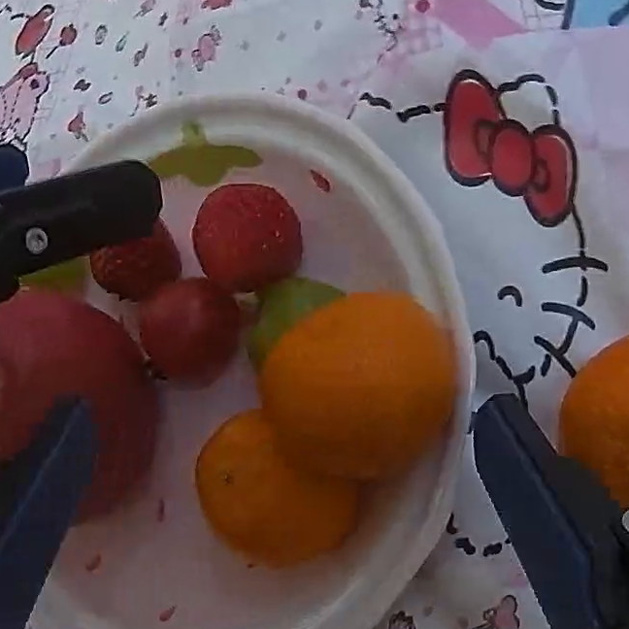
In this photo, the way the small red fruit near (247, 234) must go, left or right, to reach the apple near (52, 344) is left.
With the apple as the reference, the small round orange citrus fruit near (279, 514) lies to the right in the picture.
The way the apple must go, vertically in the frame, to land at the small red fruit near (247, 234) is up.
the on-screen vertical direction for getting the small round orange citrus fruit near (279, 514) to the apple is up
